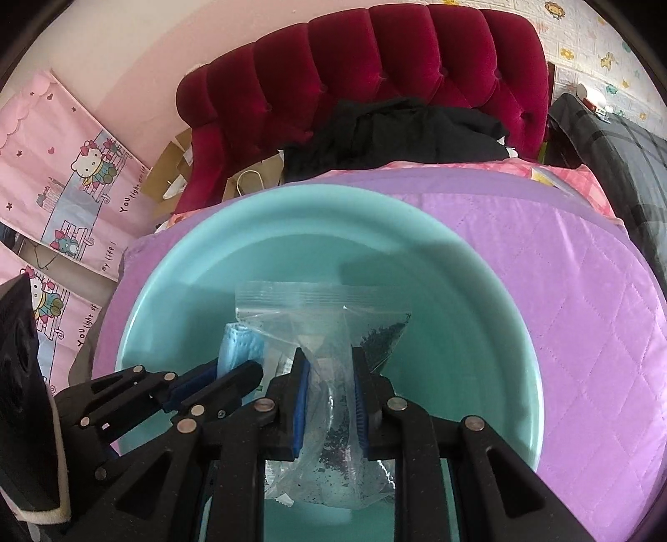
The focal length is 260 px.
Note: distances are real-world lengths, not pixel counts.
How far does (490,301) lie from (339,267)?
0.097m

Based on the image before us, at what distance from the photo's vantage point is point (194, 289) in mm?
181

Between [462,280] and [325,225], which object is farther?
[325,225]

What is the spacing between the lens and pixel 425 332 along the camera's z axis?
136 millimetres

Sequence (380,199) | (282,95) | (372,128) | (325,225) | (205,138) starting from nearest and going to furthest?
(380,199) → (325,225) → (372,128) → (282,95) → (205,138)

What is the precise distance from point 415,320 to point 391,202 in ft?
0.221

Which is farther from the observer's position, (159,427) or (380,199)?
(159,427)

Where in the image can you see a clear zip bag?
[317,317]

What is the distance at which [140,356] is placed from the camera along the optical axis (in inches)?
6.36

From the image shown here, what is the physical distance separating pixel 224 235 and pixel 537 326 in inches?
9.55

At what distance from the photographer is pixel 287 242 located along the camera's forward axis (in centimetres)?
16.7

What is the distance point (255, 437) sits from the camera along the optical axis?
64 millimetres

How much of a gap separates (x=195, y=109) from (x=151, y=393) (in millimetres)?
949

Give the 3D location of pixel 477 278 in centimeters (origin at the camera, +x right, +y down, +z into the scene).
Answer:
(6.2, -0.5, 9.5)

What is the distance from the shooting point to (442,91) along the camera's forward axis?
1.685ft

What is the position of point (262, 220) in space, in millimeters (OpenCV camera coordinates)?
(-44, -45, 160)

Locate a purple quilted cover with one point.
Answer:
(584,292)

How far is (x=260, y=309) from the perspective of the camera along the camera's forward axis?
0.130 m

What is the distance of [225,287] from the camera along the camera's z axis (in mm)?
191

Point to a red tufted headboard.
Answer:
(375, 63)
